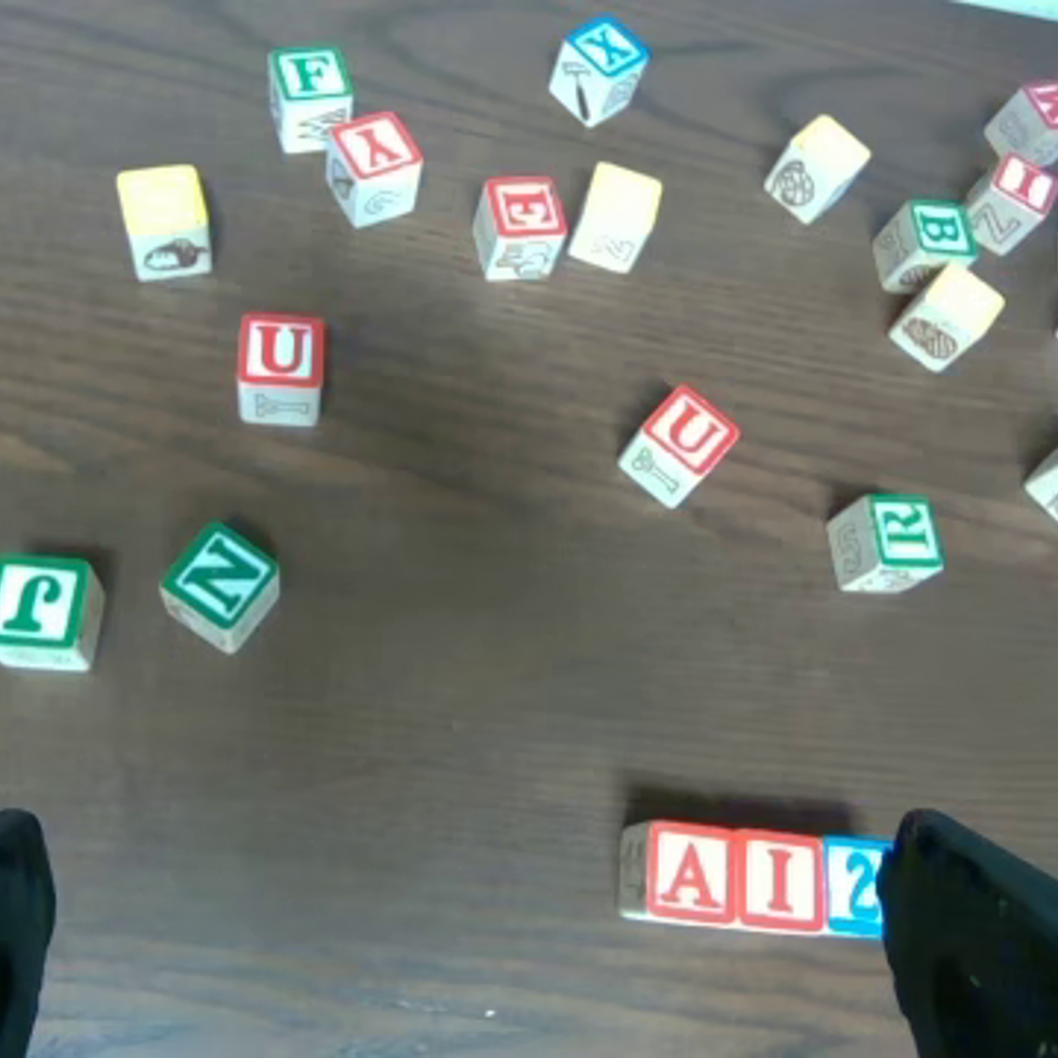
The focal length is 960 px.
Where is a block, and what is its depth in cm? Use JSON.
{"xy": [36, 630], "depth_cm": 29.9}
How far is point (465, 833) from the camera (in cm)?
32.8
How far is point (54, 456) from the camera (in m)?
0.354
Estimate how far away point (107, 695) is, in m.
0.326
